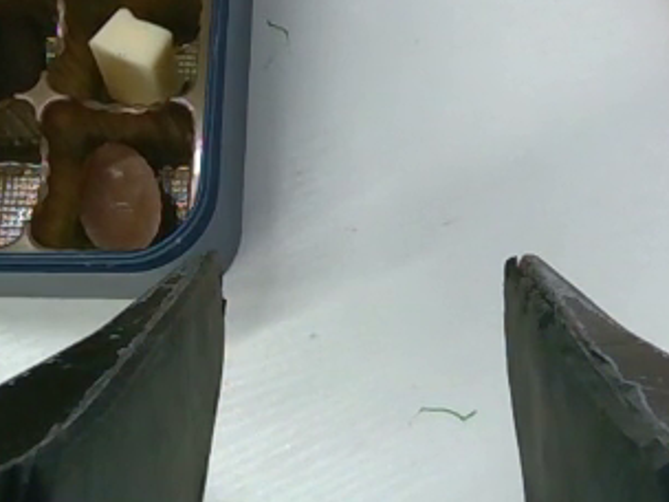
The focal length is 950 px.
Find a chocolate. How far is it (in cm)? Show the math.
Pixel: (119, 194)
Edge pixels: (80, 197), (161, 197)
Size in pixels = 161 - 80 = 81 px
Actual size ≈ 2.4 cm
Depth = focal length · actual size / size in pixels = 950 · 2.4 / 81 = 28.1 cm
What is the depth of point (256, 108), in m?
0.31
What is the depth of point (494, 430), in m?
0.28
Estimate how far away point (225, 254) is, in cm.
28.2
